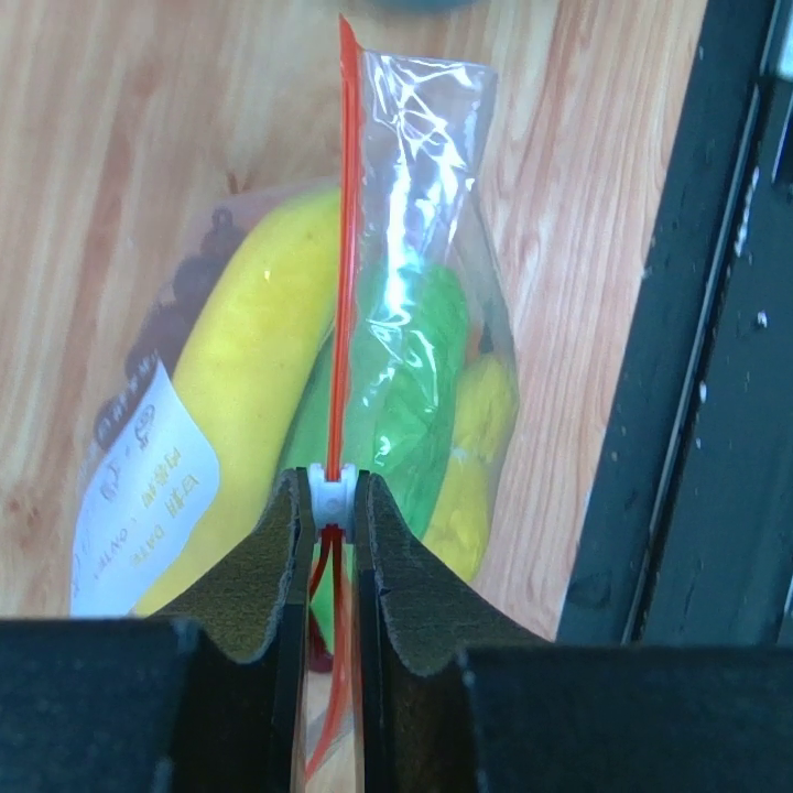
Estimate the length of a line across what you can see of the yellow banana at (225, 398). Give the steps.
True span ≈ 3.3 cm
Edges: (172, 379), (289, 421)
Span in the image = √((289 - 172)² + (421 - 379)²) = 124 px
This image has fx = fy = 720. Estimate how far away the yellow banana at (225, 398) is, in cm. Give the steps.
Distance = focal length × true span / span in the image = 720 × 3.3 / 124 = 19.2 cm
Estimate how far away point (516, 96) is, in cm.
34.9
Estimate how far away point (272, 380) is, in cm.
18.9
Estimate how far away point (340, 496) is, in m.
0.136
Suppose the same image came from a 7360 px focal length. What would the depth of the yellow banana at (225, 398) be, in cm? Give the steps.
Distance = focal length × true span / span in the image = 7360 × 3.3 / 124 = 195.9 cm
